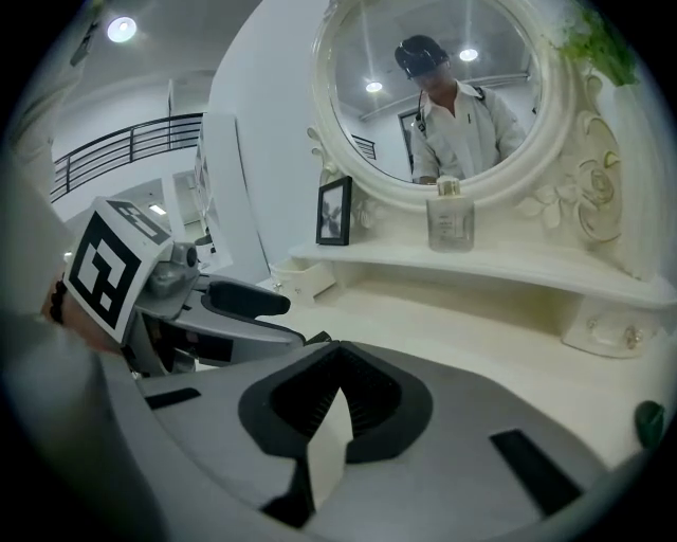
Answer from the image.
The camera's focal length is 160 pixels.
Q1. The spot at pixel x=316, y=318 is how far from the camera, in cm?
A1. Roughly 27.4 cm.

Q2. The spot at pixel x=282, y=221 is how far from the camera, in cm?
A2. Roughly 76.3 cm.

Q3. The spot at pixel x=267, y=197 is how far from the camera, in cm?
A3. Roughly 81.7 cm.

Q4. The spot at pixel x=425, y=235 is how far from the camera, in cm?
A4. Roughly 28.3 cm.

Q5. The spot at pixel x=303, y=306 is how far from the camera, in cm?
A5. Roughly 31.6 cm.

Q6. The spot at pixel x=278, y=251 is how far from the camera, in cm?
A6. Roughly 96.1 cm.

